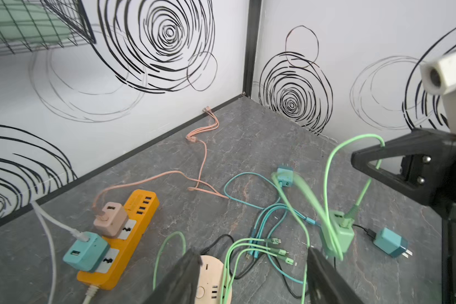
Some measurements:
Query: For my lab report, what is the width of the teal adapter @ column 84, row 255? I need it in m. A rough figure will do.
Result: 0.05 metres
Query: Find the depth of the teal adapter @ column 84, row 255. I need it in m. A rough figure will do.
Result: The teal adapter @ column 84, row 255 sits about 0.27 metres away.
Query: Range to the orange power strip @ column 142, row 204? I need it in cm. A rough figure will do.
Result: Looks like 37 centimetres.
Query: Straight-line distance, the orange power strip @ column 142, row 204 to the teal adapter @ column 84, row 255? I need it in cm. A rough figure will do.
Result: I get 12 centimetres.
